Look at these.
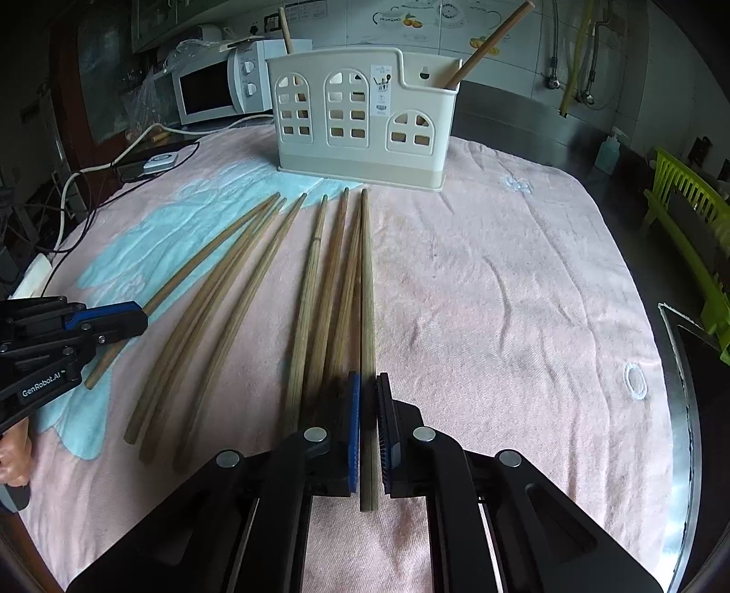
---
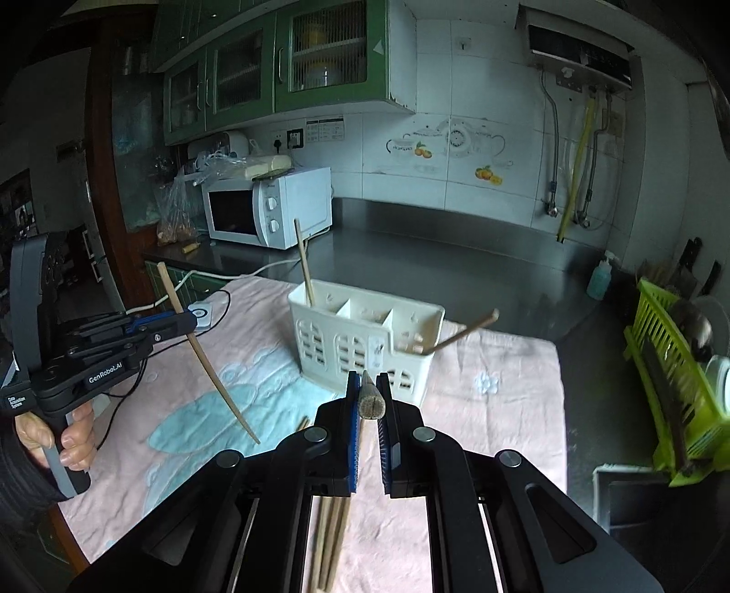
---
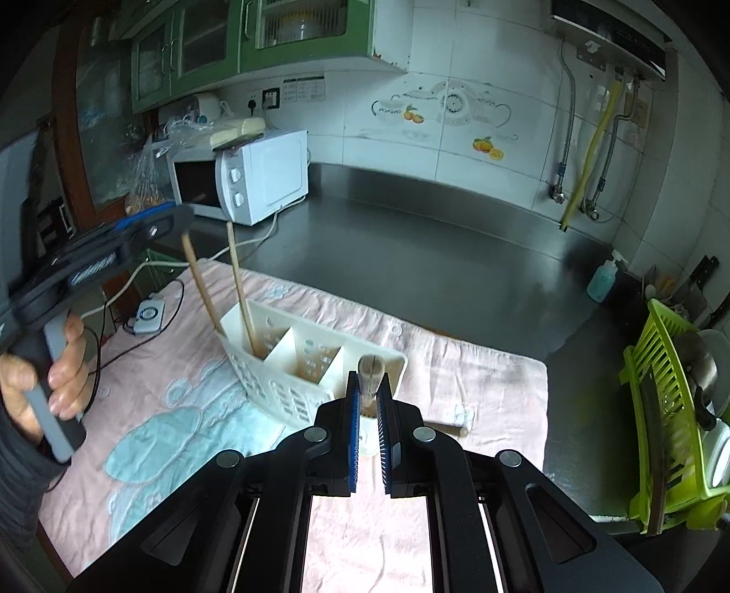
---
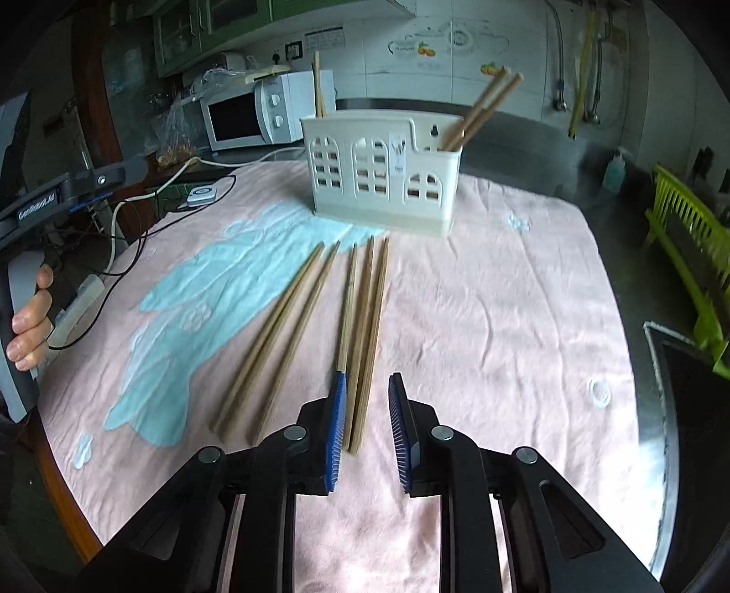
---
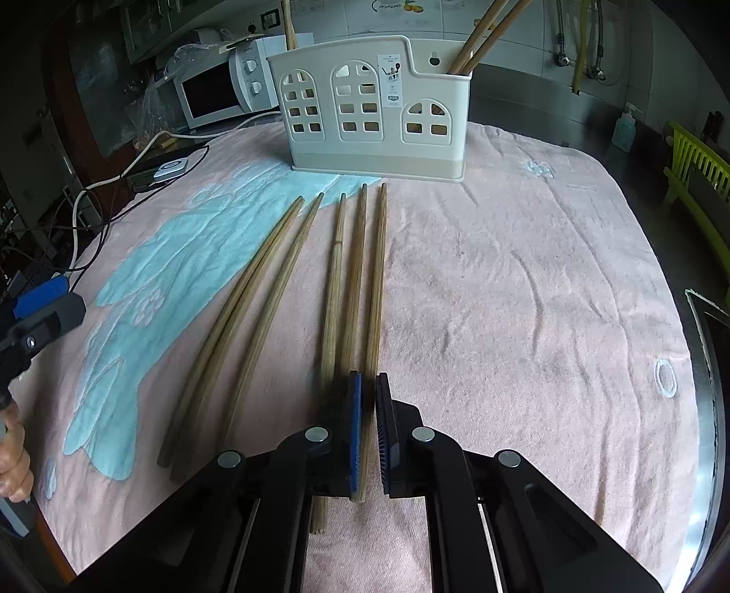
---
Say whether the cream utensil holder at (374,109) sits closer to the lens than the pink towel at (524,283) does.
No.
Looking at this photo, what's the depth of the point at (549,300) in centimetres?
14.9 centimeters.
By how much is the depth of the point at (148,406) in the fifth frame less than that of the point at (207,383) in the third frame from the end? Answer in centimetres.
23.8 centimeters.
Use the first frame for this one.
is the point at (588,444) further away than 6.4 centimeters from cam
Yes.
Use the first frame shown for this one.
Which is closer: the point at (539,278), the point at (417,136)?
The point at (539,278).
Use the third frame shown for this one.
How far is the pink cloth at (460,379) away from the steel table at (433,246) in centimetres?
43.7 centimeters.
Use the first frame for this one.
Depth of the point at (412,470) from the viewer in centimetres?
6.6 centimeters.
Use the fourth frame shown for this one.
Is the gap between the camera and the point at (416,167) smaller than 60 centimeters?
Yes.
